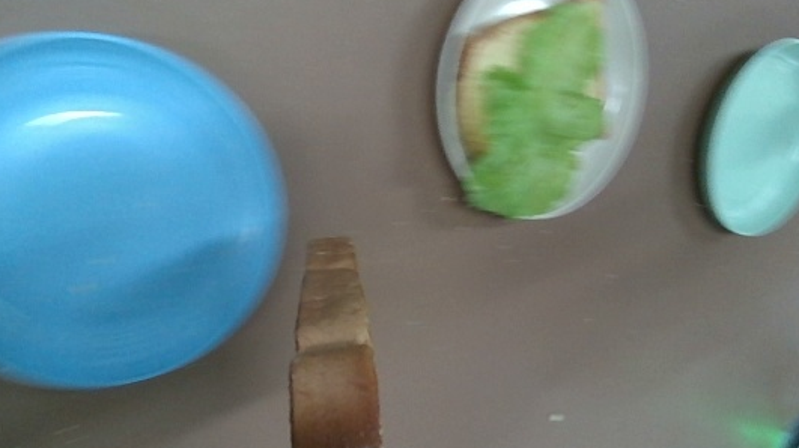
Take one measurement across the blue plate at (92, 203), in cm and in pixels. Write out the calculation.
Real span ~ 20.2 cm
Opposite edges: (91, 33), (91, 387)
Span in pixels = 387 - 33 = 354 px
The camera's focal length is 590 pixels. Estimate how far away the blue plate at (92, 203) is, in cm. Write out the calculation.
Distance from the camera = focal length * real span / span in pixels = 590 * 20.2 / 354 = 33.7 cm
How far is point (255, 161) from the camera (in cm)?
36.7
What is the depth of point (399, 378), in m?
0.494
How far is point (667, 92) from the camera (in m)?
0.547
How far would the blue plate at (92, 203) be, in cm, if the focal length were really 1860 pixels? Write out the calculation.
Distance from the camera = focal length * real span / span in pixels = 1860 * 20.2 / 354 = 106.1 cm
